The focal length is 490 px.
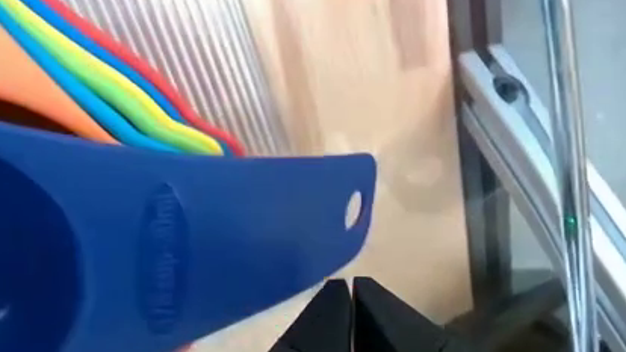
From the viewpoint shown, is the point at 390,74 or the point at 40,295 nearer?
the point at 40,295

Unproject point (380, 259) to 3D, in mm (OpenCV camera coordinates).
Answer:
(27, 33, 193)

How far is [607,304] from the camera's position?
5.99 inches

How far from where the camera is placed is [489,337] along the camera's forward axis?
8.06 inches

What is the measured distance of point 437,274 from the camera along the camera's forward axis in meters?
0.205

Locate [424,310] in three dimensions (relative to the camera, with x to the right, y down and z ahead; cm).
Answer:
(4.8, 5.8, 20.6)

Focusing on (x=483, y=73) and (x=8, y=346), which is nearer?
(x=8, y=346)

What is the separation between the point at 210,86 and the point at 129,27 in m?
0.029

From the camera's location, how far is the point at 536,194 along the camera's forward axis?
17.1 centimetres

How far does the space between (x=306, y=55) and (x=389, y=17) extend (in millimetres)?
33

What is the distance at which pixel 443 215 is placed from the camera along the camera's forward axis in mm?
199

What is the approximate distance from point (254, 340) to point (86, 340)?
110 millimetres

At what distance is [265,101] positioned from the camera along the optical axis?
0.164 metres

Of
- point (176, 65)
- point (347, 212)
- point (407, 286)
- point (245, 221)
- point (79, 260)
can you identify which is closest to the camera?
point (79, 260)

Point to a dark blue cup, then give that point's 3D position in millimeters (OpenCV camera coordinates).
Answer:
(44, 257), at (-41, 13, 74)

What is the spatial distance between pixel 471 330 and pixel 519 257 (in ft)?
0.128

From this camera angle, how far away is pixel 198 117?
0.157 metres

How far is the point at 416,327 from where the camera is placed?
0.254 feet
